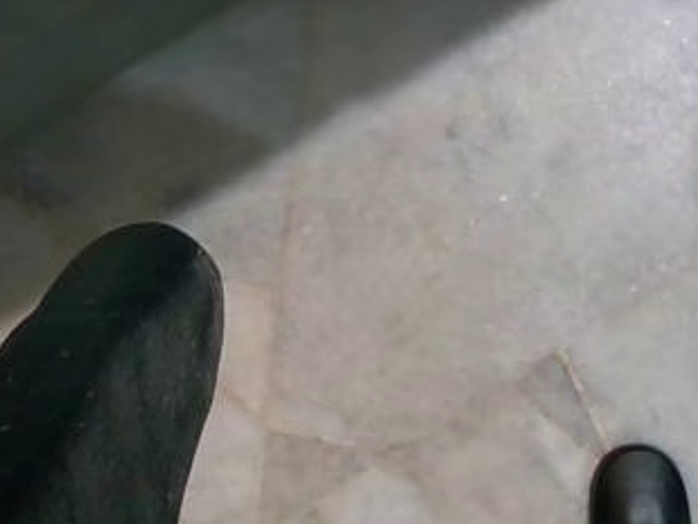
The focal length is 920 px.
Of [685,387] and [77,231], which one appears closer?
[685,387]

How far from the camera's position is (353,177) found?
70.4 centimetres

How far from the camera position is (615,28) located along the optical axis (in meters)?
0.66

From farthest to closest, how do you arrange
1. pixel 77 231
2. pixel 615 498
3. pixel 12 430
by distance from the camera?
pixel 77 231 > pixel 615 498 > pixel 12 430

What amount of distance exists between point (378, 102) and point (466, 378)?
21.7cm

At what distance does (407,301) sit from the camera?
691 millimetres

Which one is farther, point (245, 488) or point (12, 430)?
point (245, 488)

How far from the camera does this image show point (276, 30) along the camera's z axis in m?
0.72

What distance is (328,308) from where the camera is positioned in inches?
27.87

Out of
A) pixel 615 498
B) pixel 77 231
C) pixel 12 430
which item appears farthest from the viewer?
pixel 77 231

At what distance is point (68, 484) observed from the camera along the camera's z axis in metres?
0.07

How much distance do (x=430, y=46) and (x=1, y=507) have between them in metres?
0.66

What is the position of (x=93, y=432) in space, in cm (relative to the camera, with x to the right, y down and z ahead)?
(-1.9, 1.3, 7.3)

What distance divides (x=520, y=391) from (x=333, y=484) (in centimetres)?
16.2

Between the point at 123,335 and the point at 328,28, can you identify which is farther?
the point at 328,28

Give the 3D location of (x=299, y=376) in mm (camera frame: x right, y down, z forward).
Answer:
(-36, 86, 718)

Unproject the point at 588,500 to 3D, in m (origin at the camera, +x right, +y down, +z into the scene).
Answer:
(0.170, 0.169, 0.649)

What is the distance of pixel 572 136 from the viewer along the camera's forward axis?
2.186 ft

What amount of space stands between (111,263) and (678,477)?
2.022 ft

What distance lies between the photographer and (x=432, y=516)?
70.3cm

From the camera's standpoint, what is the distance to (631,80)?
0.66 metres

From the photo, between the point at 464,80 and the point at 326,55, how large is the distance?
10.9 cm

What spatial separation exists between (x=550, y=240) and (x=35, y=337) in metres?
0.61
